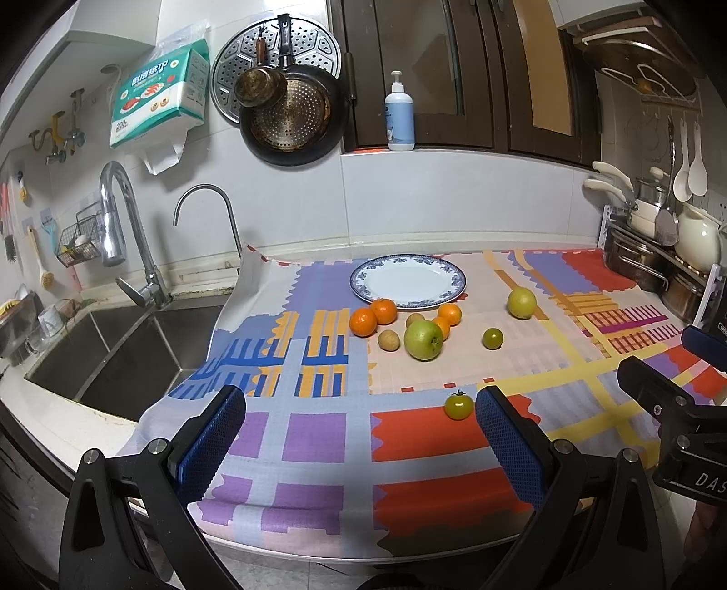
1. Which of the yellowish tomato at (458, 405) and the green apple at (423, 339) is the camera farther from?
The green apple
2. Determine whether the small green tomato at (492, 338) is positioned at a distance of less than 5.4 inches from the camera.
Nope
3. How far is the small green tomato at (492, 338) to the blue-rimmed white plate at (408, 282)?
Roughly 8.8 inches
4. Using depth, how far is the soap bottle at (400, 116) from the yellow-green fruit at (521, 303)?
Roughly 17.0 inches
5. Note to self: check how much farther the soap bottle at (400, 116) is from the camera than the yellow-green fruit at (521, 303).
Roughly 3.7 inches
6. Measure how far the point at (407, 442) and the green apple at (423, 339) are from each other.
Roughly 4.9 inches
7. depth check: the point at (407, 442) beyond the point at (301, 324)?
Nope
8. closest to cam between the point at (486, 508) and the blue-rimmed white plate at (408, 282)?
The point at (486, 508)
